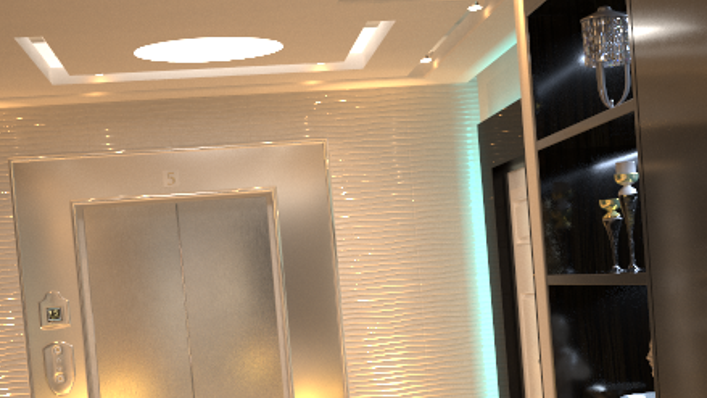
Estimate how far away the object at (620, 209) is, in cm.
470.3
